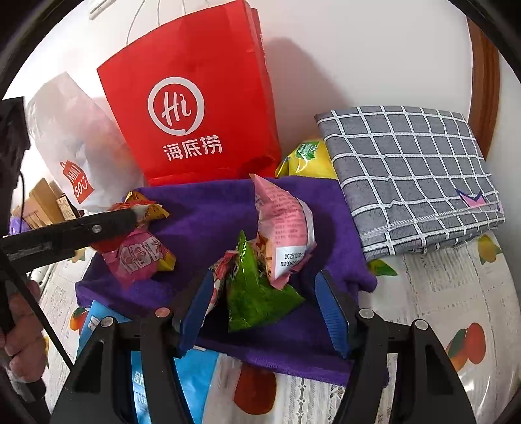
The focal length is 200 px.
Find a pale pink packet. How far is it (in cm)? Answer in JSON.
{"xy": [285, 243], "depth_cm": 15.5}
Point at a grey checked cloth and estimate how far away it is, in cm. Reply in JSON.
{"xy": [418, 189], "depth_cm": 20.3}
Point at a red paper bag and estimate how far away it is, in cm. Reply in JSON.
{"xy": [189, 92], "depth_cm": 18.9}
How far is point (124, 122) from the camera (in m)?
0.216
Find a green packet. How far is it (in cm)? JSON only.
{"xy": [254, 302], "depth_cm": 14.9}
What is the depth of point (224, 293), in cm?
16.5
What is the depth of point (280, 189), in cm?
16.8
